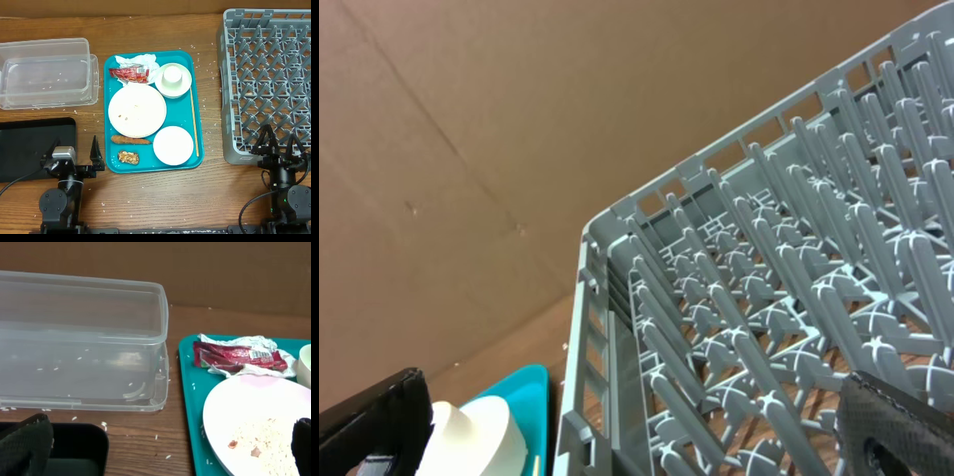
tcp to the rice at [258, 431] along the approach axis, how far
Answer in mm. 148
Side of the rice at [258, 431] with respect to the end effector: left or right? right
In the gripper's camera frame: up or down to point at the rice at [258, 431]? down
